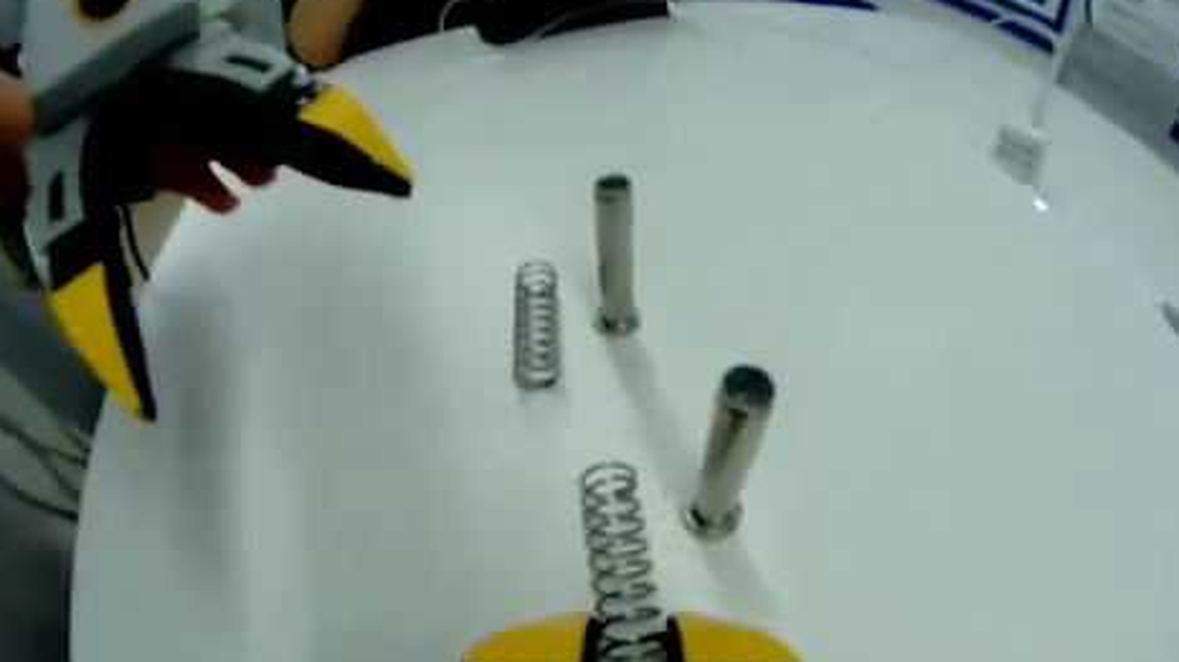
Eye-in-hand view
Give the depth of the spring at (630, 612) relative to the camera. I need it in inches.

roughly 5.0 inches

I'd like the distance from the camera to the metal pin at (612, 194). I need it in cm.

roughly 14.9 centimeters

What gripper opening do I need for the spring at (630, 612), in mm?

roughly 17 millimeters

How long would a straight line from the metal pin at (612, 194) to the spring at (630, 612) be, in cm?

roughly 11.5 centimeters

